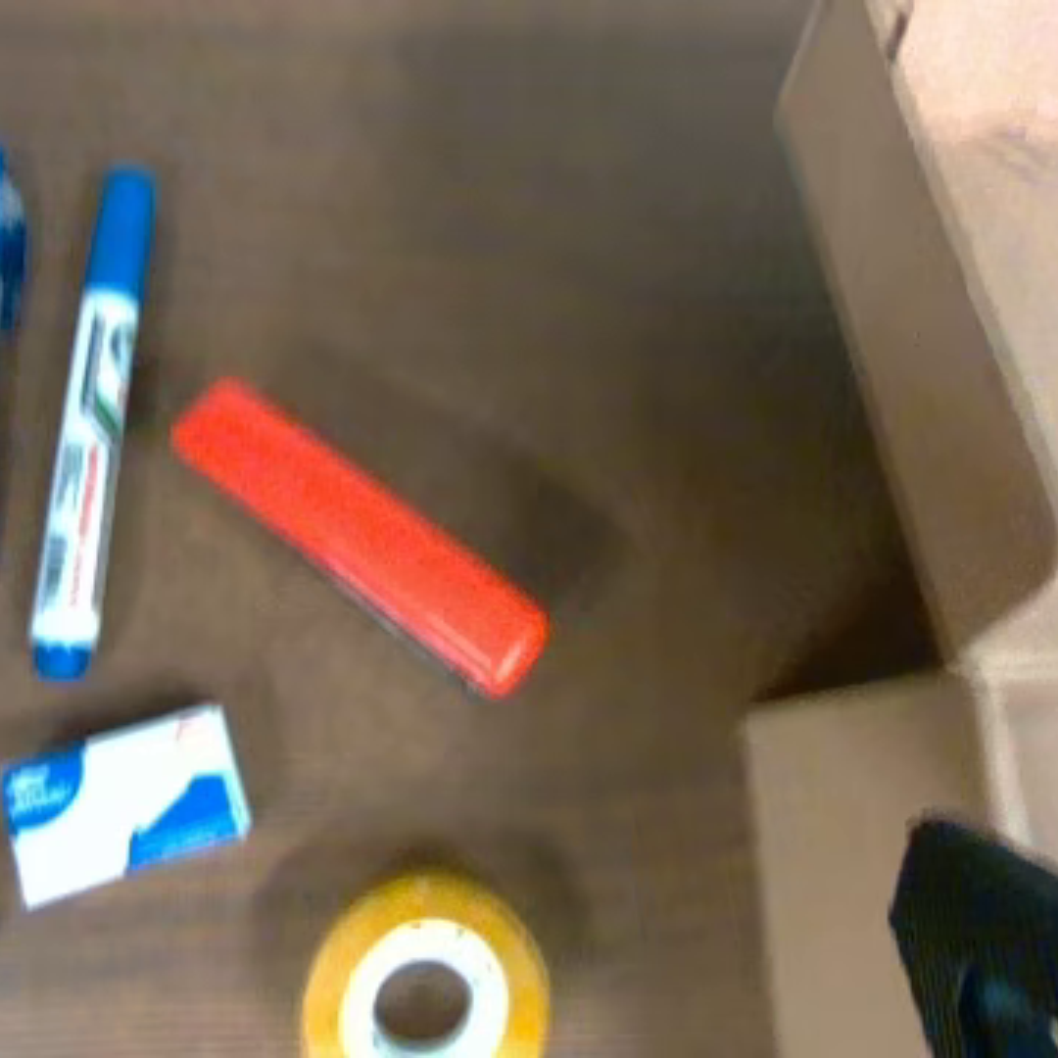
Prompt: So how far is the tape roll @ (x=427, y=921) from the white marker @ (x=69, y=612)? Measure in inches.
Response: About 4.5 in

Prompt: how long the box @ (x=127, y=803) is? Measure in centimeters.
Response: About 5.4 cm

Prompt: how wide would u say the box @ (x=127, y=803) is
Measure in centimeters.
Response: About 3.2 cm

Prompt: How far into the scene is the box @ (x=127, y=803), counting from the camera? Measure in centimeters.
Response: About 22.2 cm

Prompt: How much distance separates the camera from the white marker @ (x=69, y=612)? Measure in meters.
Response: About 0.233 m

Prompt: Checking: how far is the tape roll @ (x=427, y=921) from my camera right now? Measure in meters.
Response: About 0.218 m

